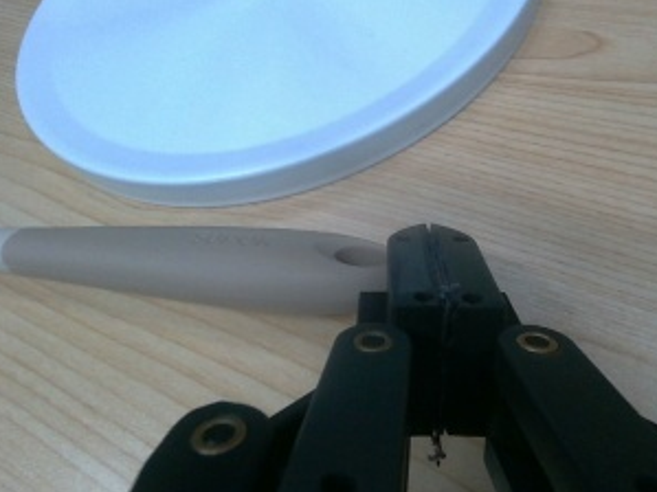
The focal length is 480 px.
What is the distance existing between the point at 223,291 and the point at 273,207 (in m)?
0.035

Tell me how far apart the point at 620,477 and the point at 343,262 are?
0.202 feet

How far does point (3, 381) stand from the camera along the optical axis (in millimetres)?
142

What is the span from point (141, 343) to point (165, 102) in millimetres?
83

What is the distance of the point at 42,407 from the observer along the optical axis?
0.134m

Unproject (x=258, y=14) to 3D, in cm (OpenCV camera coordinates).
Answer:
(-2.6, -8.7, 18.1)

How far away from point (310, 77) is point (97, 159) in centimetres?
7.3

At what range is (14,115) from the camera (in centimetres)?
20.7

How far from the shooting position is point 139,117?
0.168m

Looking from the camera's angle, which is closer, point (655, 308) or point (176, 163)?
point (655, 308)

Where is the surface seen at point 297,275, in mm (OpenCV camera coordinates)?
(-7, 7, 113)

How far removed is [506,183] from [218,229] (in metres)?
0.079

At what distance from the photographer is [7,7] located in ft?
0.841

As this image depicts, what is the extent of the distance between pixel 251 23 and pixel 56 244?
10.2 centimetres

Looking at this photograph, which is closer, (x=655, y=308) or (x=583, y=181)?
(x=655, y=308)

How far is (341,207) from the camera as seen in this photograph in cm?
13.8

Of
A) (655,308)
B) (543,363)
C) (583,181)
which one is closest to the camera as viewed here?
(543,363)

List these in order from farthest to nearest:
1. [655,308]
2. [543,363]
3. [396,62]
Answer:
[396,62], [655,308], [543,363]

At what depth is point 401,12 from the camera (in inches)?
6.24

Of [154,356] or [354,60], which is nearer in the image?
[154,356]

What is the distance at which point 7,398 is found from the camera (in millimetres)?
139

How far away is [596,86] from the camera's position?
0.133 m

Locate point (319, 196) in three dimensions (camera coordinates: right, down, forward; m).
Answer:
(-0.002, -0.015, 0.142)
